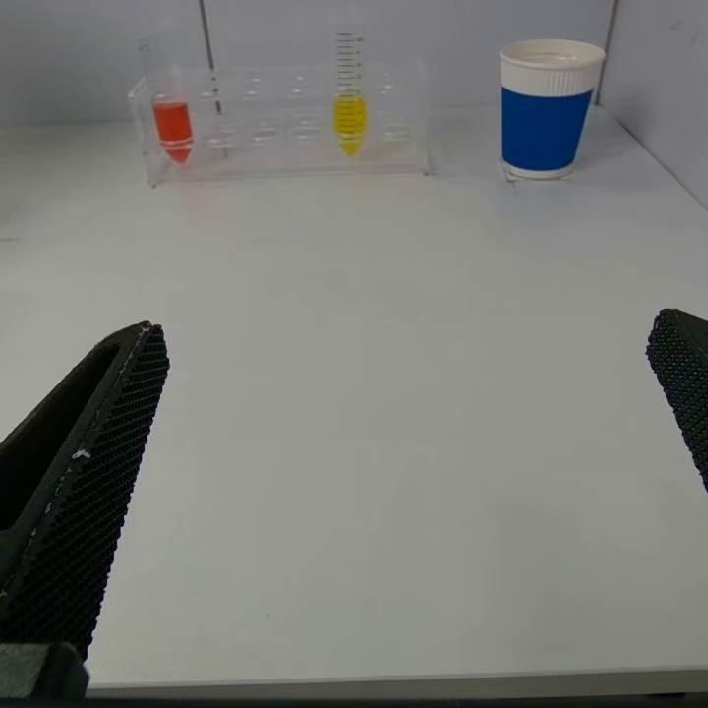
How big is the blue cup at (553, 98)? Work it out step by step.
Real size ≈ 10.8 cm
Edges: (553, 39), (553, 178)
Size in the image = 178 - 39 = 139 px
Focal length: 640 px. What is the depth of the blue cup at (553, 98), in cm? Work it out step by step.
Distance = focal length · real size / size in the image = 640 · 10.8 / 139 = 49.7 cm
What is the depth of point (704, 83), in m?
0.464
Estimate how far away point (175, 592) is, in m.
0.236
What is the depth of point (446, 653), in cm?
21.4
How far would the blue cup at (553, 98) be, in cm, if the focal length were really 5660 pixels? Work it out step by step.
Distance = focal length · real size / size in the image = 5660 · 10.8 / 139 = 439.8 cm
